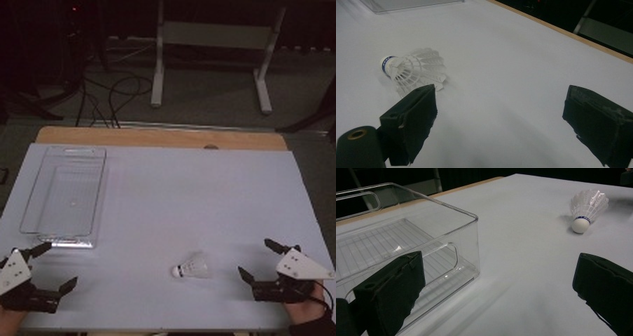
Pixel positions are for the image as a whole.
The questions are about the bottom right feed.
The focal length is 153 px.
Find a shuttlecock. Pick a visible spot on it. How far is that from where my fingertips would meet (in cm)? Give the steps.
Where the fingertips would meet: pixel (497, 262), depth ≈ 11.4 cm
Shuttlecock: pixel (586, 206), depth ≈ 26.8 cm
Forward = object depth − fingertip depth = 26.8 − 11.4 = 15.4 cm
Right of the fingertips ≈ 17.2 cm
Down from the fingertips ≈ -8.8 cm
Straight-line distance = √(forward² + right² + down²) = √(15.4² + 17.2² + (-8.8)²) = 24.7 cm
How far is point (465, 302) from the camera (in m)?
0.165
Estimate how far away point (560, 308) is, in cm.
15.8
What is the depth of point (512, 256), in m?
0.225
